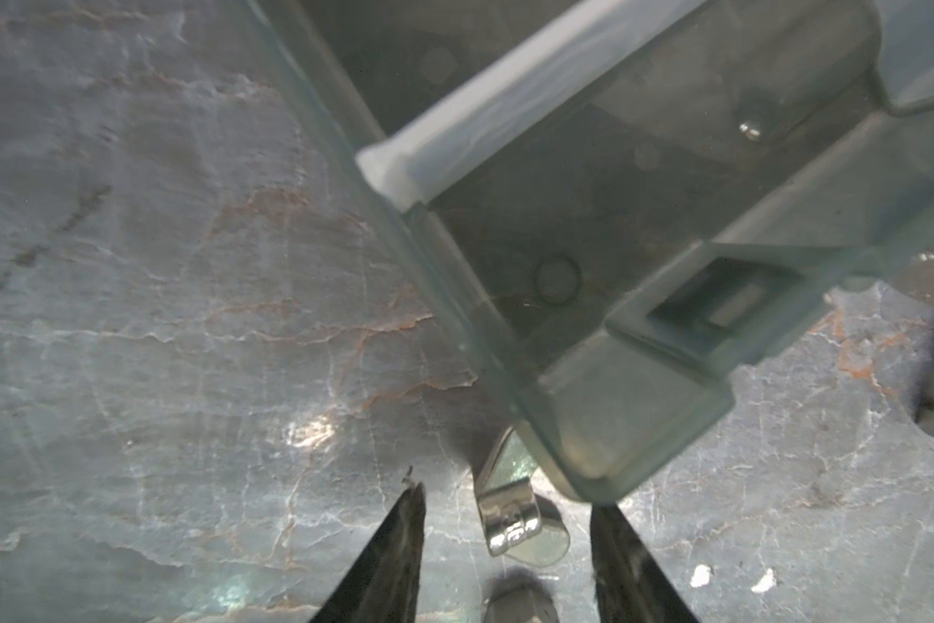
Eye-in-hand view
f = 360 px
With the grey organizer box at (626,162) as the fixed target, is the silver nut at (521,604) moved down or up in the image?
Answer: up
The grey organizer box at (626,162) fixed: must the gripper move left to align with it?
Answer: no
